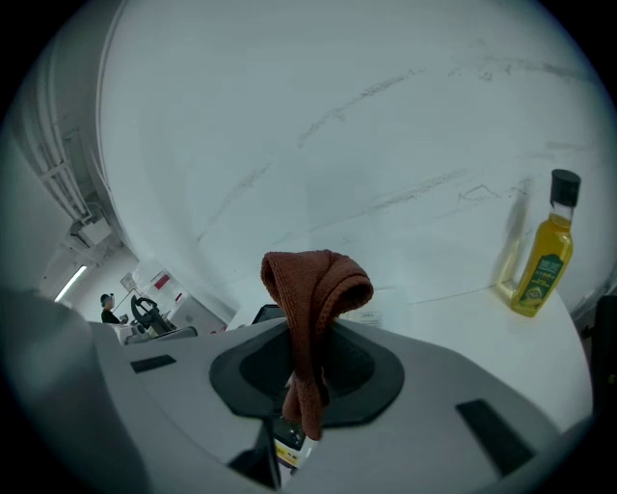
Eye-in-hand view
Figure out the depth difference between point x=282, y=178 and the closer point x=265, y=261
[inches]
2.8 inches
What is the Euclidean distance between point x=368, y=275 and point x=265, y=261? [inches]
7.1 inches
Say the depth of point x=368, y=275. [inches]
8.8 inches
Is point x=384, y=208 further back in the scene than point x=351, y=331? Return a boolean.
true
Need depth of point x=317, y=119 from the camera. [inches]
4.7 inches
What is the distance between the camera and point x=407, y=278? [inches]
7.9 inches
